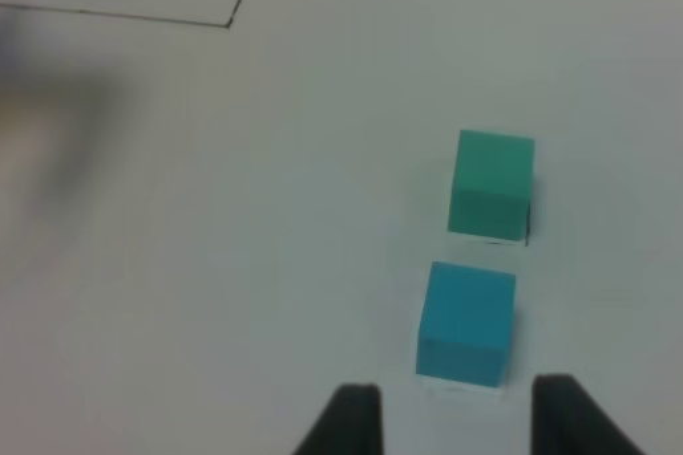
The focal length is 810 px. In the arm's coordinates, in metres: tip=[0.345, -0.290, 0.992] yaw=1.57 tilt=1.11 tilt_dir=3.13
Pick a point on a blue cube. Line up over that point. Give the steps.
Blue cube: pixel (465, 321)
Where the gripper would land: below the picture
Gap right in the picture ≈ 0.028 m
Gap up in the picture ≈ 0.146 m
Picture right, in the arm's axes = (cos(yaw), sin(yaw)) = (cos(1.57), sin(1.57)) = (0.001, 1.000)
Picture up, in the arm's axes = (-sin(yaw), cos(yaw)) = (-1.000, 0.001)
Move = gap right · picture right + gap up · picture up = 0.028 · (0.001, 1.000) + 0.146 · (-1.000, 0.001) = (-0.146, 0.028) m
Target = tip + move = (0.345, -0.290) + (-0.146, 0.028) = (0.199, -0.262) m
Distance to move = √((-0.146)² + 0.028²) = 0.149 m
Already lined up (within 0.02 m)? 0.149 ≥ 0.02, so no
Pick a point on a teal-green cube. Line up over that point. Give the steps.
Teal-green cube: pixel (492, 182)
Where the gripper would land: below the picture
Gap right in the picture ≈ 0.046 m
Gap up in the picture ≈ 0.227 m
Picture right, in the arm's axes = (cos(yaw), sin(yaw)) = (cos(1.57), sin(1.57)) = (0.001, 1.000)
Picture up, in the arm's axes = (-sin(yaw), cos(yaw)) = (-1.000, 0.001)
Move = gap right · picture right + gap up · picture up = 0.046 · (0.001, 1.000) + 0.227 · (-1.000, 0.001) = (-0.227, 0.046) m
Target = tip + move = (0.345, -0.290) + (-0.227, 0.046) = (0.118, -0.244) m
Distance to move = √((-0.227)² + 0.046²) = 0.232 m
Already lined up (within 0.02 m)? 0.232 ≥ 0.02, so no
